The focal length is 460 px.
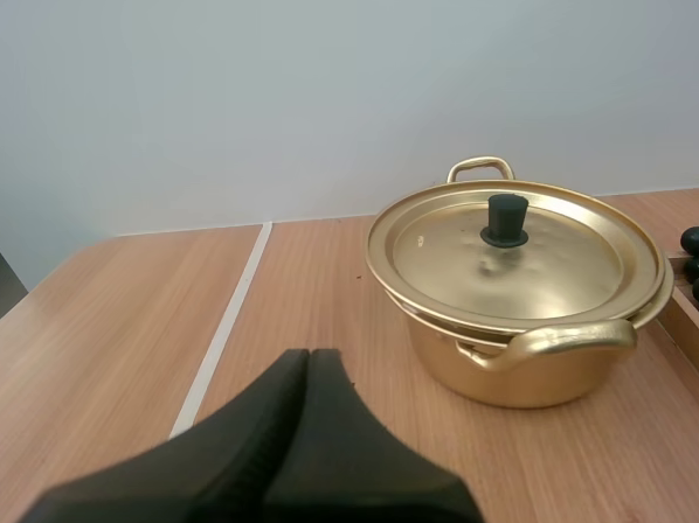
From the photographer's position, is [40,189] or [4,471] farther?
[40,189]

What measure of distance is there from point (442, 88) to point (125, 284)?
13.93 inches

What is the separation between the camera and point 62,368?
34.8 centimetres

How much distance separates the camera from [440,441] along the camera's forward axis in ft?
0.82

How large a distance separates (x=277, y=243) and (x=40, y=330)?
0.22m

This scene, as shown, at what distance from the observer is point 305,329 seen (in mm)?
348

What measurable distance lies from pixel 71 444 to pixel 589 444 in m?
0.30

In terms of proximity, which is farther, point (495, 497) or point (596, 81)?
point (596, 81)

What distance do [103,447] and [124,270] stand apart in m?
0.23

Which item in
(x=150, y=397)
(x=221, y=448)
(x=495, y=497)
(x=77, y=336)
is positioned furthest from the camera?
(x=77, y=336)

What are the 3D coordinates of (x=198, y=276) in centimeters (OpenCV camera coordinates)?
(-14.4, 1.4, 43.7)

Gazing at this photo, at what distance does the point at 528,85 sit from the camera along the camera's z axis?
0.41m

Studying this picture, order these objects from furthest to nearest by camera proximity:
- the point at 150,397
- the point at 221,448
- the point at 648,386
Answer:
the point at 150,397, the point at 648,386, the point at 221,448

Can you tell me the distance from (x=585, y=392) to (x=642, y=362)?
57 mm

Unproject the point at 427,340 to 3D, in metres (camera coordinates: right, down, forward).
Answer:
(0.044, 0.045, 0.258)

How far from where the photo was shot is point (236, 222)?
515 millimetres

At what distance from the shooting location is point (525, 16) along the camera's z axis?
383mm

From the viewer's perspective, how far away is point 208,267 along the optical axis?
0.45m

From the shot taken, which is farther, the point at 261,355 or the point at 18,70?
the point at 18,70

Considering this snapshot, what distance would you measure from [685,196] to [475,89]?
0.24 metres

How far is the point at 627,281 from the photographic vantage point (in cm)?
23.1

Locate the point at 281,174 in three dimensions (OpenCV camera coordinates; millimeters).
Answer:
(-71, -91, 479)

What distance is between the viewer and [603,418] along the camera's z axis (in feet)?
0.81
